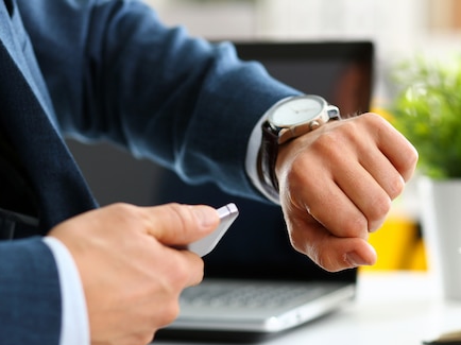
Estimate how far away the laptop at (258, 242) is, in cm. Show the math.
Edges: (264, 42), (264, 335)
True span ≈ 23.5 cm
Span in the image = 335 - 42 = 293 px
Focal length ≈ 1550 px
Depth = focal length × true span / span in the image = 1550 × 23.5 / 293 = 124.3 cm
